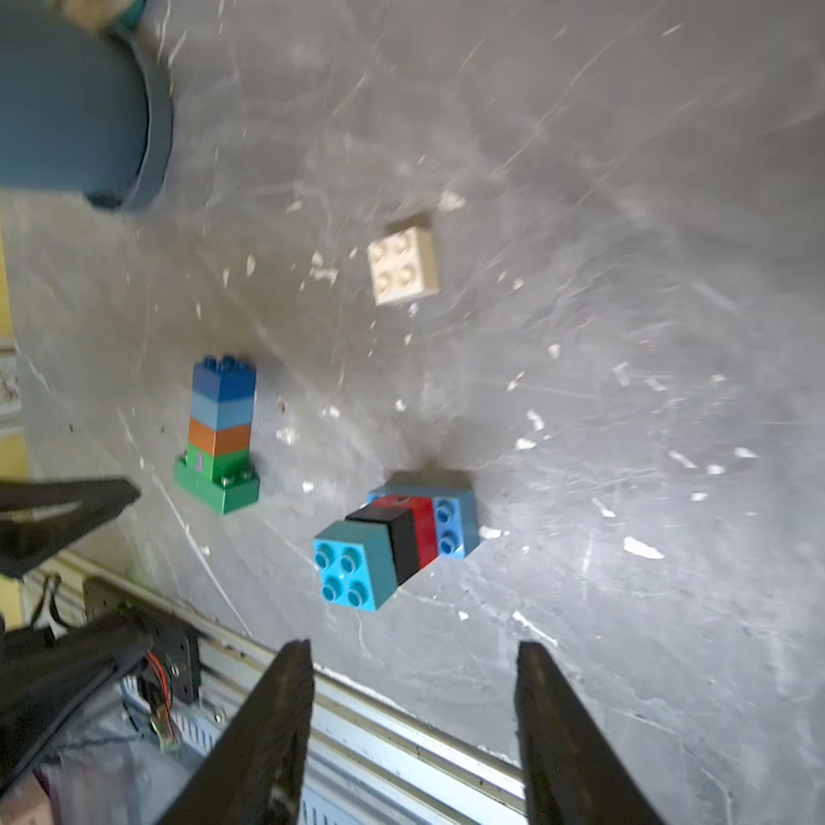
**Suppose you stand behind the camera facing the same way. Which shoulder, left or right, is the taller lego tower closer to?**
left

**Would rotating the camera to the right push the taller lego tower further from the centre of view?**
yes

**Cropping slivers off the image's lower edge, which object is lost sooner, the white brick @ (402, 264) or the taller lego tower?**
the taller lego tower

